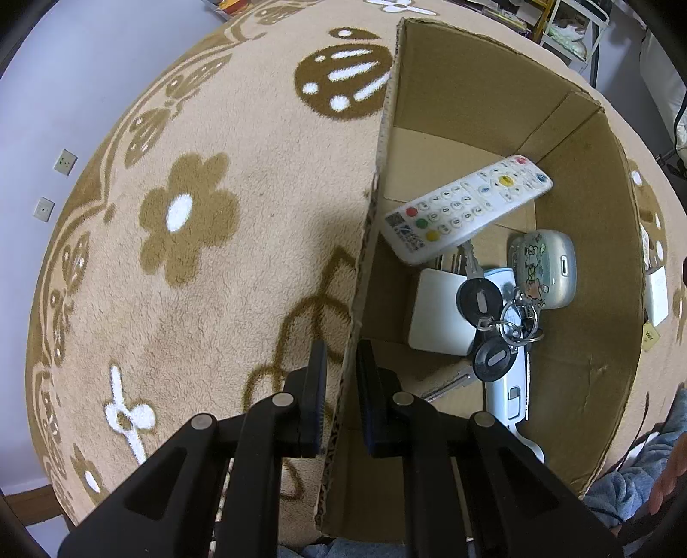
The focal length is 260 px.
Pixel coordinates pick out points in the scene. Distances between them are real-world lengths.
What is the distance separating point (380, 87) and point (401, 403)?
24.7cm

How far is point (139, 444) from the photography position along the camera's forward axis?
169 millimetres

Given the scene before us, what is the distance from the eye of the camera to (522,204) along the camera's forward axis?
0.490ft

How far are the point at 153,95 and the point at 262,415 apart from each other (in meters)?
0.446

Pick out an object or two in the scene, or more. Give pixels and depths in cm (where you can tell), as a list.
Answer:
- grey sleeve (636, 494)
- cartoon sticker (543, 271): 12.6 cm
- open cardboard box (485, 86): 11.4 cm
- white remote (468, 210): 15.5 cm
- flat white case (438, 309): 15.0 cm

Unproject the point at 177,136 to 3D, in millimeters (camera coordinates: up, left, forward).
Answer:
(154, 173, 212)

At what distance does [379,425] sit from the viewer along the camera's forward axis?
6.9cm

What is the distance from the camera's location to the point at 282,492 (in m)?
0.162

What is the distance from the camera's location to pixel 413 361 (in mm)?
164

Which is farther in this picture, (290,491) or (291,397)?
(290,491)

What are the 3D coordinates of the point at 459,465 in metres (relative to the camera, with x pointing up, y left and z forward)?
(-0.057, -0.037, 0.061)

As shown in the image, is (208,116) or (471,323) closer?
(471,323)

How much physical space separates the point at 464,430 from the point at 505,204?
15.1cm

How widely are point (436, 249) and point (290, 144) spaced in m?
0.141

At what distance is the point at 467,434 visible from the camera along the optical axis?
0.064 metres

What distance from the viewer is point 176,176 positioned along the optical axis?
202mm

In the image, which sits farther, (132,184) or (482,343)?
(132,184)

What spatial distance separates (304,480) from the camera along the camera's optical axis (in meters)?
0.163
